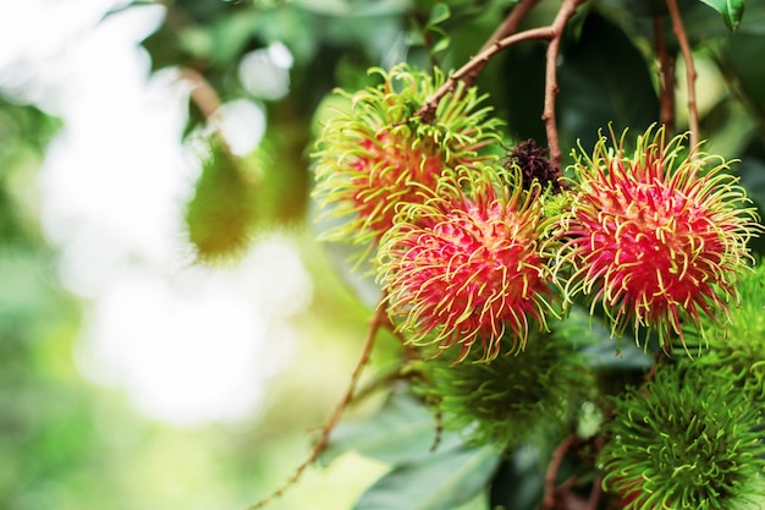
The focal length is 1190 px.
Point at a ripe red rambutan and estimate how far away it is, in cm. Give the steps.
Location: (655, 234)
Edge pixels: (623, 136), (682, 341)
Size in the image = √((682 − 623)² + (341 − 136)²) = 213 px
Real size ≈ 6.3 cm
Distance from the camera = focal length × real size ÷ size in the image = 1190 × 6.3 ÷ 213 = 35.2 cm
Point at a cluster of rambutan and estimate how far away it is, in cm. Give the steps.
Location: (519, 223)
Edge pixels: (318, 179), (747, 263)
Size in the image = √((747 − 318)² + (263 − 179)²) = 437 px
Real size ≈ 13.3 cm
Distance from the camera = focal length × real size ÷ size in the image = 1190 × 13.3 ÷ 437 = 36.2 cm
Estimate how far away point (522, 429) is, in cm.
40.6
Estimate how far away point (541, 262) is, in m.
0.359
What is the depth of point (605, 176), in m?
0.359
